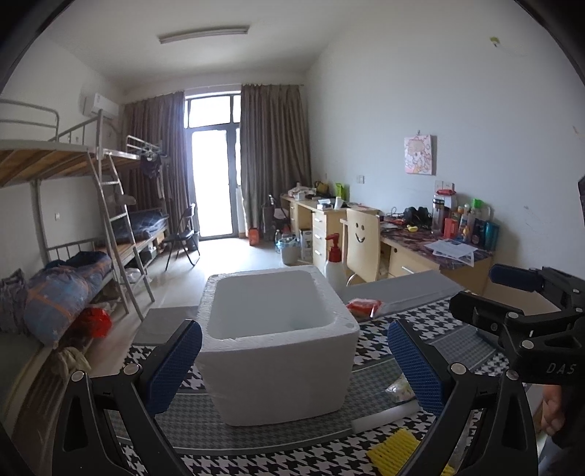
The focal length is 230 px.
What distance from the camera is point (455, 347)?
344mm

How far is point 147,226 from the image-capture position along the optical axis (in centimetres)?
258.8

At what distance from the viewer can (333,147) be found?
2.70 m

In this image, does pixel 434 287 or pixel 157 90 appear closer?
pixel 434 287

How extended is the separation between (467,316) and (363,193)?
2.32m

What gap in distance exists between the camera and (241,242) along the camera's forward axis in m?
3.60

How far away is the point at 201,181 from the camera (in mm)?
3442

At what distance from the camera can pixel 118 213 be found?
59.90 inches

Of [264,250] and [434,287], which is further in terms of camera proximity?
[264,250]

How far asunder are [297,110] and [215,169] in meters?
1.73

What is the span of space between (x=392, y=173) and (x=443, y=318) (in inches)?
63.34

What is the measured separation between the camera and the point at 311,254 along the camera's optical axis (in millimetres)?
2698

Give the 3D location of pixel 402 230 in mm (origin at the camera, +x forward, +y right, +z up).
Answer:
(1234, 647, 149)

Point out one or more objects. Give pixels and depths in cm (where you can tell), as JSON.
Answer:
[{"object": "white foam box", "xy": [278, 341], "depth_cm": 19.9}, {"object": "sponge", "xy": [393, 452]}]

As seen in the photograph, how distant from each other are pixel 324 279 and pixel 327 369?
0.13 m

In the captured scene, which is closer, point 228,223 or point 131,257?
point 131,257

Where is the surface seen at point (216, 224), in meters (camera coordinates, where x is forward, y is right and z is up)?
(3.741, -1.343, 0.535)

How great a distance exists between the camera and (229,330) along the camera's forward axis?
1.058 feet
